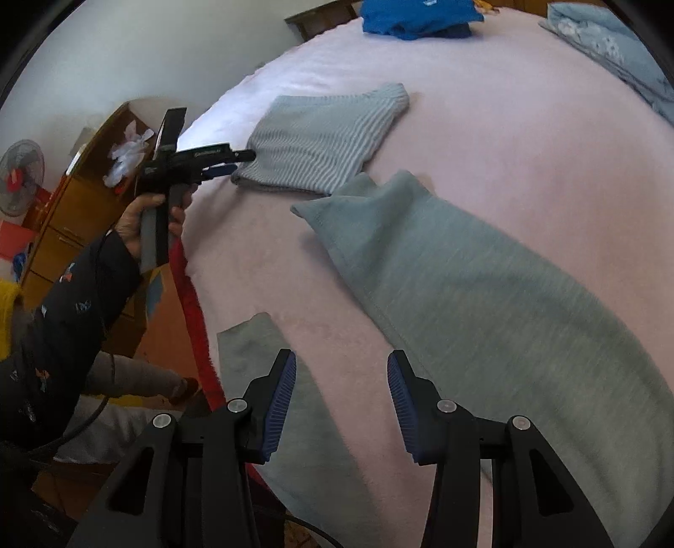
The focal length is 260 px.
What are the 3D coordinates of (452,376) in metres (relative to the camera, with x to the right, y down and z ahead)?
(0.078, 0.060, 0.161)

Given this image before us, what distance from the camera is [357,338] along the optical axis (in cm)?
19.7

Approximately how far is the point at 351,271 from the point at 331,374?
0.084m

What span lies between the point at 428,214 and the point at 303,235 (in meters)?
0.121

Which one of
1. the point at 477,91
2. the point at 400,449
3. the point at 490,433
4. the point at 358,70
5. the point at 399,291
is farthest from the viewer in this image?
the point at 358,70

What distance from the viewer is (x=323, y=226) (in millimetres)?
218

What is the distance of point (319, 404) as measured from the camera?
0.190 m

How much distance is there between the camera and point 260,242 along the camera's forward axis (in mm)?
271

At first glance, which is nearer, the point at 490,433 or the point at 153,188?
the point at 490,433

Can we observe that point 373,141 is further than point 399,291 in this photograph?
Yes

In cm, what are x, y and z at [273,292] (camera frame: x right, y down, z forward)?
(-6.3, 0.2, 24.3)

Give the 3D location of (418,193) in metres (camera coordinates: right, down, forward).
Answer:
(0.070, -0.088, 0.216)

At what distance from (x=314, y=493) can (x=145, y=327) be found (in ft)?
4.520

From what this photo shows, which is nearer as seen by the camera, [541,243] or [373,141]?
[541,243]

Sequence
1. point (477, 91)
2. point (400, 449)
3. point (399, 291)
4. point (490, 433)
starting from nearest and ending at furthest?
point (490, 433)
point (400, 449)
point (399, 291)
point (477, 91)

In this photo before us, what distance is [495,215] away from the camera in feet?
0.602

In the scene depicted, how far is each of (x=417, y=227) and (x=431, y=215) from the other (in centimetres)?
1.7

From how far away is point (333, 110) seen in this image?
10.81 inches

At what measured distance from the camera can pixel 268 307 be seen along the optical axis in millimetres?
239

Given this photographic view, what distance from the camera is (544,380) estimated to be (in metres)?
0.130

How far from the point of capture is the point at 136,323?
1.041 metres

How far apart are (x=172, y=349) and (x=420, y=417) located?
116.5 cm

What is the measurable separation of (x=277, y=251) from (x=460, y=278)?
17.5 centimetres
